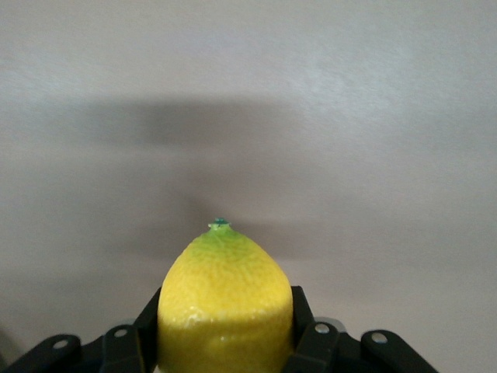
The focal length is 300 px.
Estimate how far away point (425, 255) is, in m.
0.231
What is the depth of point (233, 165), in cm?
22.0
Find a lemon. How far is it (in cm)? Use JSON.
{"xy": [225, 311], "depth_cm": 10.4}
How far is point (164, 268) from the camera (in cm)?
24.6
